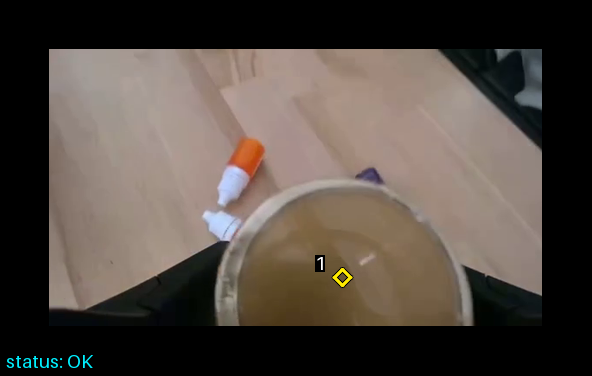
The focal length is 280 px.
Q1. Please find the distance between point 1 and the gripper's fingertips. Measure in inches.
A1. 1.6

